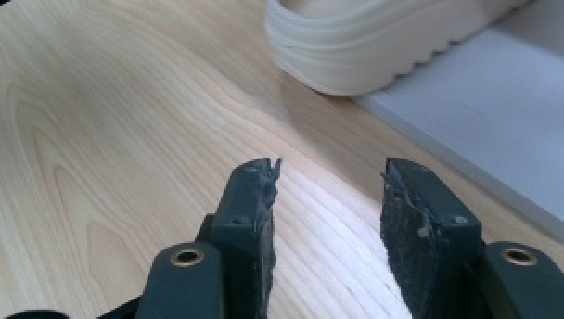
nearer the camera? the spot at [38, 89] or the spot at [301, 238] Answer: spot at [301, 238]
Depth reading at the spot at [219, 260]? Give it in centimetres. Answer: 7.2
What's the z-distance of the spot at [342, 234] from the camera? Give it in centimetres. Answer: 20.2
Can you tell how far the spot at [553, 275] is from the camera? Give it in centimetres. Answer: 6.5
